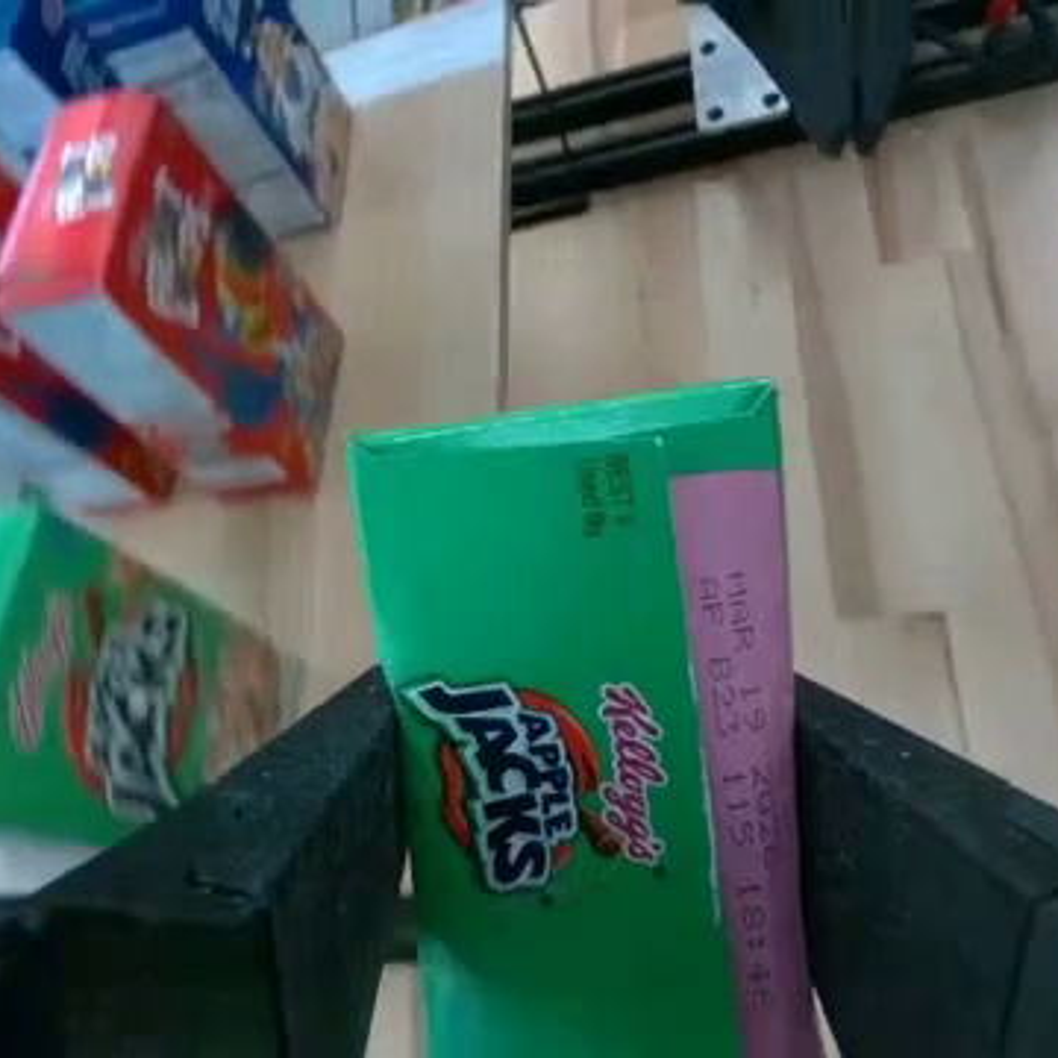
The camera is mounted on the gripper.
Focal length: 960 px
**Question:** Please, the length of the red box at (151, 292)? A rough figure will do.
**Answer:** 5 inches

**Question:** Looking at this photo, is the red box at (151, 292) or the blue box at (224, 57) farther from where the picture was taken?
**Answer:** the blue box

